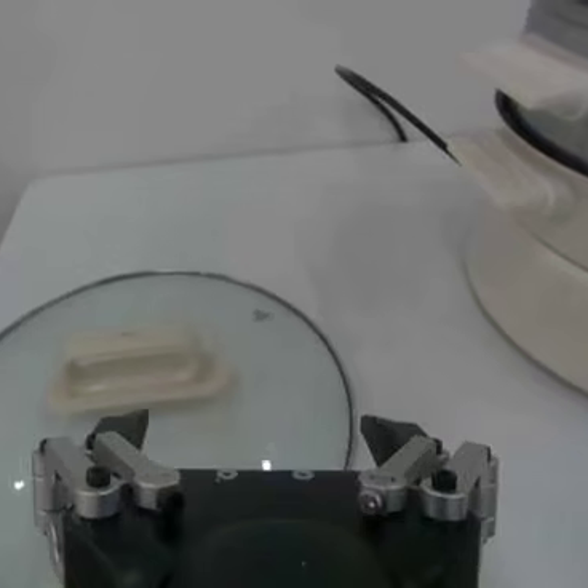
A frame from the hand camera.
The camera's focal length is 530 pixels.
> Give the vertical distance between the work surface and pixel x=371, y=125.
2.3 cm
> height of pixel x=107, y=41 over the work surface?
13.8 cm
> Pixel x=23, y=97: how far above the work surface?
9.0 cm
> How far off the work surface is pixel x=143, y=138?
3.4 cm
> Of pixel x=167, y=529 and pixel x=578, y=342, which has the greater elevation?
pixel x=167, y=529
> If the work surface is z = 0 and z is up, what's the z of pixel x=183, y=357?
5.1 cm
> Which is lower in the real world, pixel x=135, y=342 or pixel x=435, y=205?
pixel x=435, y=205
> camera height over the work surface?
29.3 cm
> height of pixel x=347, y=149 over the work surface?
0.0 cm
